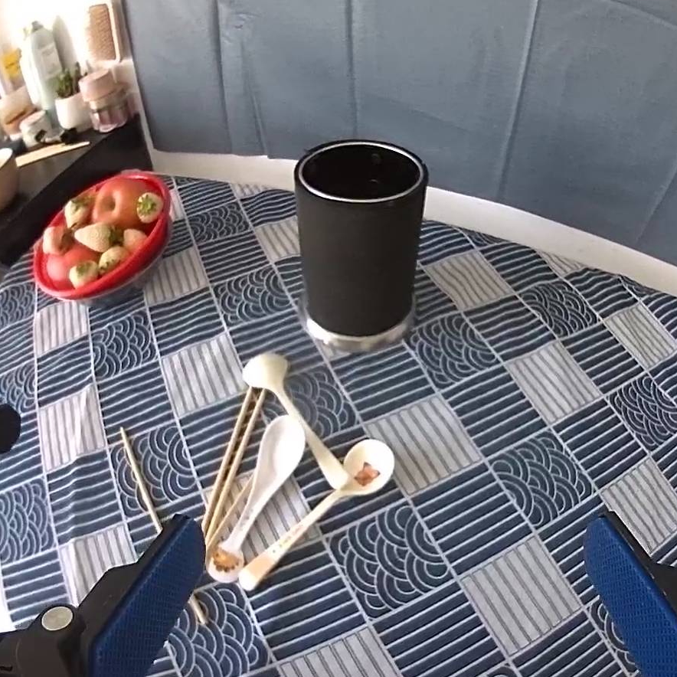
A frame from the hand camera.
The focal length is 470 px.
Question: Hey, how wide's the black cylindrical utensil holder?
Answer: 95 mm

Question: What is the depth value of the black cylindrical utensil holder?
Answer: 339 mm

Question: Between the black cylindrical utensil holder seen at [379, 231] and the white spoon seen at [371, 452], what's the distance?
Answer: 171 mm

